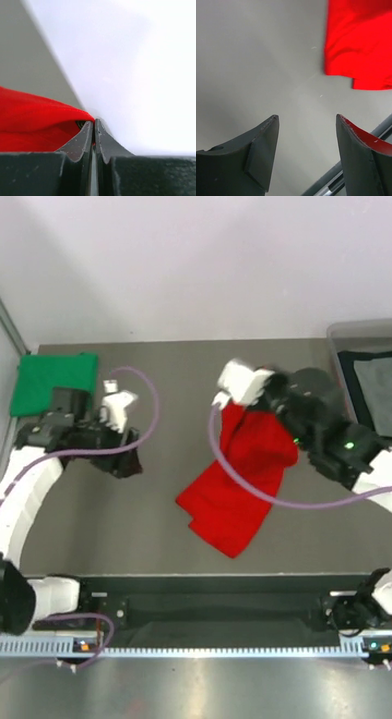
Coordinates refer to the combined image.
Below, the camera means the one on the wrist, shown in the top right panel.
For this image, determine the depth of the spot at column 258, row 153.
[1] 4 inches
[2] 2 inches
Answer: [1]
Tell me how far it is between the spot at column 354, row 125 and the spot at column 373, row 10.
[1] 11 inches
[2] 5 inches
[3] 3 inches
[4] 1 inch
Answer: [1]
What is the true 3D distance from the spot at column 210, row 84 to the spot at column 258, row 153?
[1] 9 inches
[2] 18 inches
[3] 35 inches
Answer: [1]
Is the spot at column 327, row 141 less than 29 inches out from the lens?
[1] Yes
[2] No
Answer: [1]
How far into the scene is the spot at column 210, row 84, counting from the camera?
[1] 11 inches
[2] 17 inches
Answer: [1]
From where the camera sits, does the spot at column 373, row 10 lie nearer than the spot at column 354, row 125?
[1] No
[2] Yes
Answer: [1]
What's the depth of the spot at column 232, row 103 in this frame?
[1] 36 inches
[2] 11 inches
[3] 24 inches
[4] 17 inches
Answer: [2]
